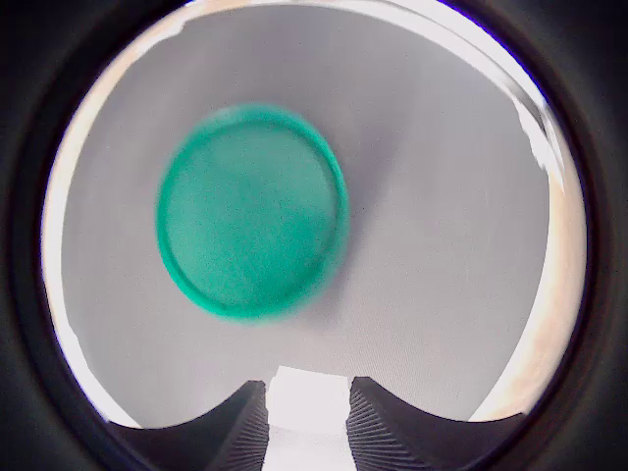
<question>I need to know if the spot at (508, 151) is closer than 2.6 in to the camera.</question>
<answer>No</answer>
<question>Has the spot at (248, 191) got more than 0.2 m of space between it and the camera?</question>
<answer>No</answer>
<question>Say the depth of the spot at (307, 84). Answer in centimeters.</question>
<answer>11.0 cm.</answer>
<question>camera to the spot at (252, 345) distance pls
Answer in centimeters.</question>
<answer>Approximately 11.3 cm.</answer>
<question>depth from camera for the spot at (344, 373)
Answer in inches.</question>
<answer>That's 4.5 in.</answer>
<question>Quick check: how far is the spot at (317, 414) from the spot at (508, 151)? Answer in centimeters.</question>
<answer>About 18.5 cm, straight-line.</answer>
